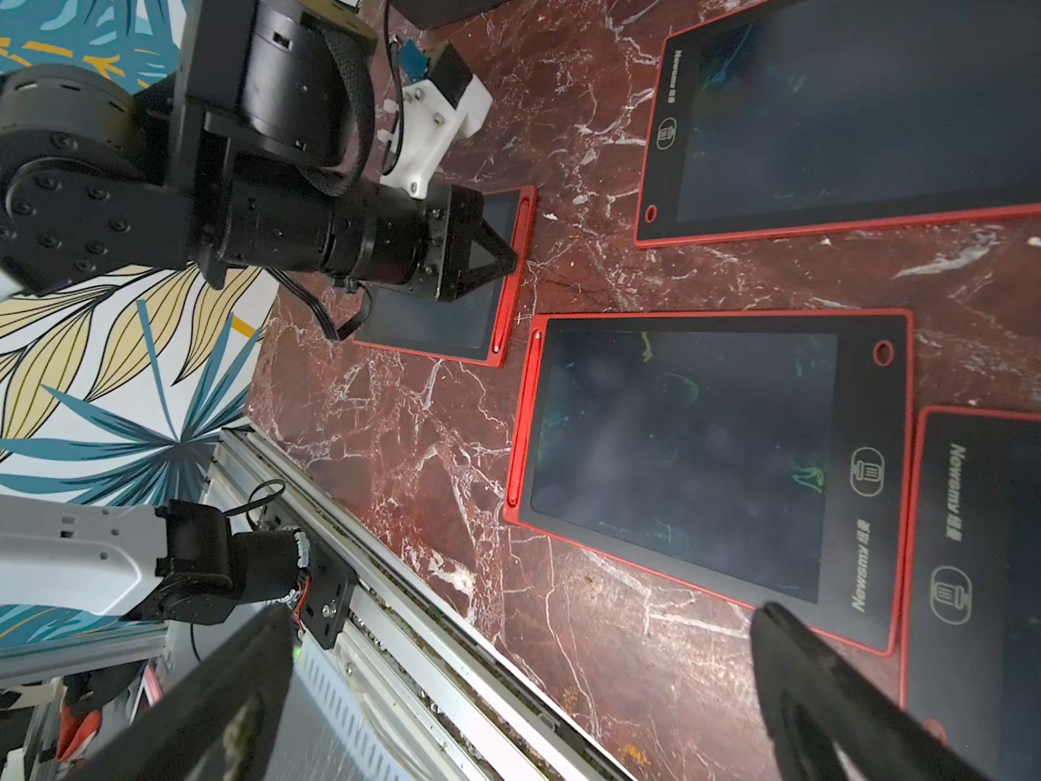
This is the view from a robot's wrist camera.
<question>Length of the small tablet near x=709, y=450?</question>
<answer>~22.2cm</answer>
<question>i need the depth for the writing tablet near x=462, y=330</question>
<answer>~40.2cm</answer>
